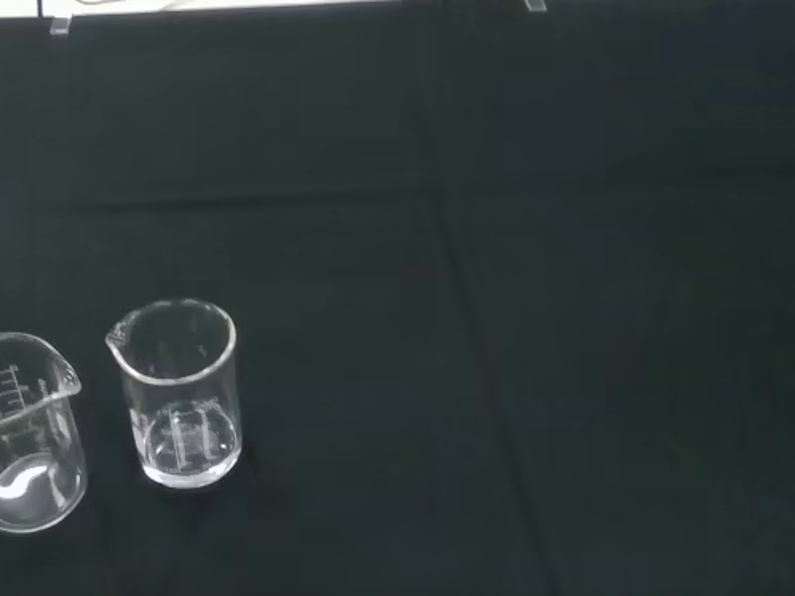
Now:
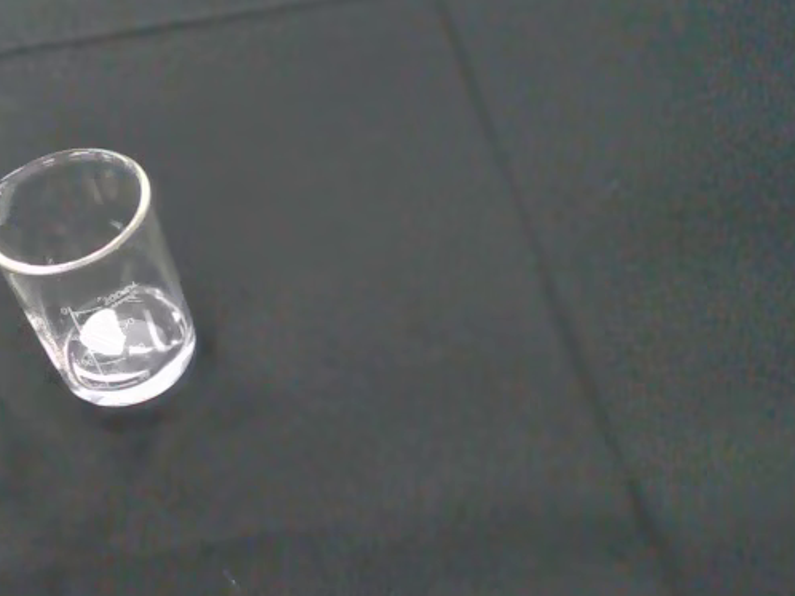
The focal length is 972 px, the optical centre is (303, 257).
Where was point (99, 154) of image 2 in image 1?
[203, 304]
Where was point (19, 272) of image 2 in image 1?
[141, 382]
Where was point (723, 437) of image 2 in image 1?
[618, 559]
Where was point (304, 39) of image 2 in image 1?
[333, 223]
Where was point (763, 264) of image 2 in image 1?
[658, 439]
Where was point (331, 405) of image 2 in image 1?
[339, 506]
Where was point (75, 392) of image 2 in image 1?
[149, 474]
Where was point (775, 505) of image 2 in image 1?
out of view
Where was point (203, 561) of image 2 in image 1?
out of view
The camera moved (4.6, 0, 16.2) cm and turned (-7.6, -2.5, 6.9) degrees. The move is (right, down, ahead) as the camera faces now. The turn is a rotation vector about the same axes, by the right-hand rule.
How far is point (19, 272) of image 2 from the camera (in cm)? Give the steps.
Same point in image 1: (141, 382)
Lens distortion: small
Corrected for the turn = (141, 382) rotated by (7.6, 2.5, -6.9) degrees = (194, 268)
Shift in x = 194 - 19 = 175 px
Pixels from centre = 194 - 303 = -109 px
Depth = (focal length * move right - pixels from centre * move ahead) / shift = (972 * 4.6 - (-109) * 16.2) / 175 = (4471.2 - (-1765.8)) / 175 = 6237 / 175 = 35.6 cm
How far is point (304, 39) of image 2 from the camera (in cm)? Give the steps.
Same point in image 1: (333, 223)
Lens distortion: small
Corrected for the turn = (333, 223) rotated by (7.6, 2.5, -6.9) degrees = (364, 87)
Shift in x = 364 - 304 = 60 px
Pixels from centre = 364 - 303 = 61 px
Depth = (focal length * move right - pixels from centre * move ahead) / shift = (972 * 4.6 - 61 * 16.2) / 60 = (4471.2 - 988.2) / 60 = 3483 / 60 = 58.0 cm
